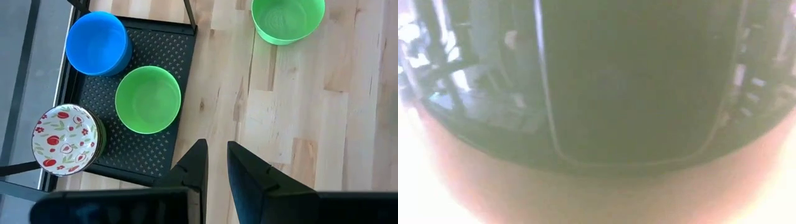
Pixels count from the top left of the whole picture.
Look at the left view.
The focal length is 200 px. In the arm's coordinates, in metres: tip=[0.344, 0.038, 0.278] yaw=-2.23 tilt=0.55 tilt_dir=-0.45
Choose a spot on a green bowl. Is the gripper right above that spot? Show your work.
Green bowl: pixel (148, 99)
Going straight down, the gripper lands at: (225, 150)
Offset right in the picture ≈ -0.144 m
Offset up in the picture ≈ 0.098 m
Picture right, in the arm's axes = (cos(yaw), sin(yaw)) = (cos(-2.23), sin(-2.23)) = (-0.612, -0.790)
Picture up, in the arm's axes = (-sin(yaw), cos(yaw)) = (0.790, -0.612)
Move = offset right × picture right + offset up × picture up = -0.144 × (-0.612, -0.790) + 0.098 × (0.790, -0.612) = (0.166, 0.054) m
Goal = tip + move = (0.344, 0.038) + (0.166, 0.054) = (0.510, 0.092) m
Length of the move = √(0.166² + 0.054²) = 0.175 m
Lined up (within 0.02 m)? 0.175 ≥ 0.02, so no
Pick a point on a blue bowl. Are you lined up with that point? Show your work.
Blue bowl: pixel (96, 42)
Going straight down, the gripper lands at: (225, 150)
Offset right in the picture ≈ -0.252 m
Offset up in the picture ≈ 0.216 m
Picture right, in the arm's axes = (cos(yaw), sin(yaw)) = (cos(-2.23), sin(-2.23)) = (-0.612, -0.790)
Picture up, in the arm's axes = (-sin(yaw), cos(yaw)) = (0.790, -0.612)
Move = offset right × picture right + offset up × picture up = -0.252 × (-0.612, -0.790) + 0.216 × (0.790, -0.612) = (0.325, 0.067) m
Goal = tip + move = (0.344, 0.038) + (0.325, 0.067) = (0.669, 0.105) m
Length of the move = √(0.325² + 0.067²) = 0.332 m
Lined up (within 0.02 m)? 0.332 ≥ 0.02, so no
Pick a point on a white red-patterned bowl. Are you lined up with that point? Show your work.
White red-patterned bowl: pixel (64, 139)
Going straight down, the gripper lands at: (225, 150)
Offset right in the picture ≈ -0.300 m
Offset up in the picture ≈ 0.022 m
Picture right, in the arm's axes = (cos(yaw), sin(yaw)) = (cos(-2.23), sin(-2.23)) = (-0.612, -0.790)
Picture up, in the arm's axes = (-sin(yaw), cos(yaw)) = (0.790, -0.612)
Move = offset right × picture right + offset up × picture up = -0.300 × (-0.612, -0.790) + 0.022 × (0.790, -0.612) = (0.201, 0.224) m
Goal = tip + move = (0.344, 0.038) + (0.201, 0.224) = (0.545, 0.262) m
Length of the move = √(0.201² + 0.224²) = 0.301 m
Lined up (within 0.02 m)? 0.301 ≥ 0.02, so no
